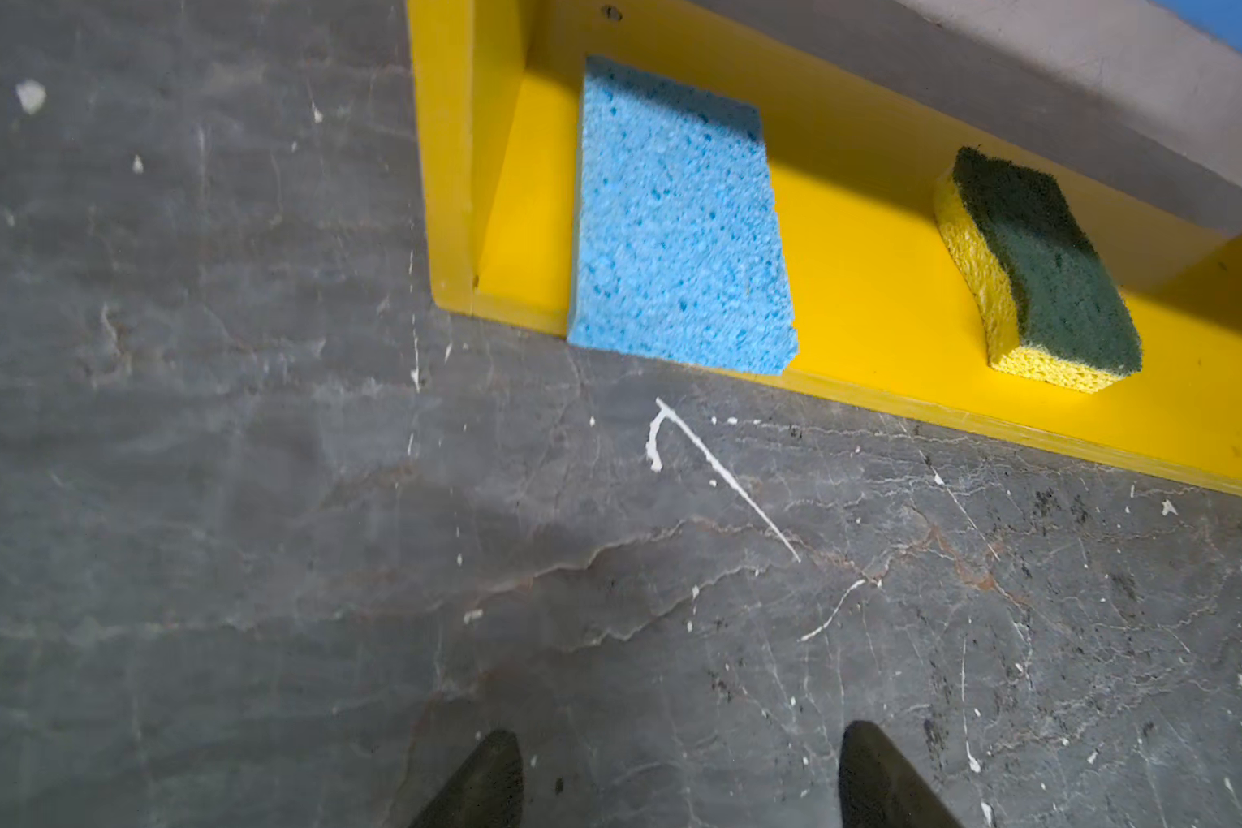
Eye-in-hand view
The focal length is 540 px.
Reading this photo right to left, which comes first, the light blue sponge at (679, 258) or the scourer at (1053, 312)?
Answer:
the scourer
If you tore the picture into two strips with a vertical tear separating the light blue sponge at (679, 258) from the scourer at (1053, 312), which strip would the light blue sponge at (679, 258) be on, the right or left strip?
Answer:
left
